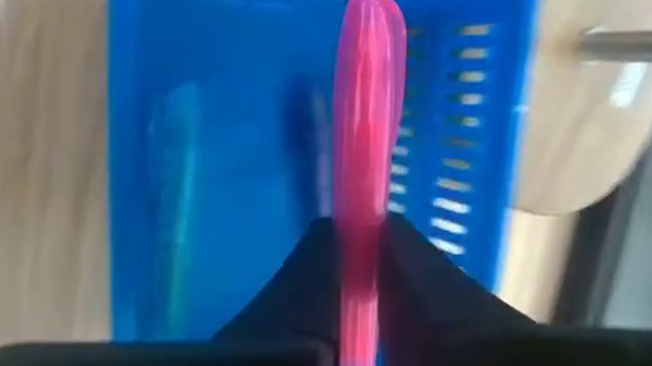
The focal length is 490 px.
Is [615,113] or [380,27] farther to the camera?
[615,113]

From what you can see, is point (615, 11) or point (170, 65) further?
point (615, 11)

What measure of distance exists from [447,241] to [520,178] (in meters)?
0.049

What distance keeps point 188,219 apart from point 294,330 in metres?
0.107

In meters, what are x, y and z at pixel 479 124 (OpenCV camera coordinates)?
(0.048, -0.019, 0.156)

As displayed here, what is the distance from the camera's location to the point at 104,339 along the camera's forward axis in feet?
0.524

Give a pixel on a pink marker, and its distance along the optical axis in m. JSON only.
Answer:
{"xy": [368, 137], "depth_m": 0.098}

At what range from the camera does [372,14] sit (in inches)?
3.70

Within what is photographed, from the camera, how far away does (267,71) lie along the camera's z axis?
6.32 inches

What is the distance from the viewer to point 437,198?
6.73 inches

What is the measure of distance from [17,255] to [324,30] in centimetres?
11.9

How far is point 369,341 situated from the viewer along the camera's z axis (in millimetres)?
98

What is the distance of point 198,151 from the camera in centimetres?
15.5

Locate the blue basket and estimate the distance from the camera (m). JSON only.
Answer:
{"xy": [219, 62], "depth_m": 0.151}

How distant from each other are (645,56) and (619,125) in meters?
0.048

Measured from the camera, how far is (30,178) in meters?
0.133

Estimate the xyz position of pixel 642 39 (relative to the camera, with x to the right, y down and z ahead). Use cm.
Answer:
(11.3, -5.1, 17.6)

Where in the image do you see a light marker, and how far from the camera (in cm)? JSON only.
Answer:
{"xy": [175, 189], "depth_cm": 15.3}

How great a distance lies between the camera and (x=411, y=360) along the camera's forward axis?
70mm

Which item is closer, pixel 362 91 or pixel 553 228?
pixel 362 91
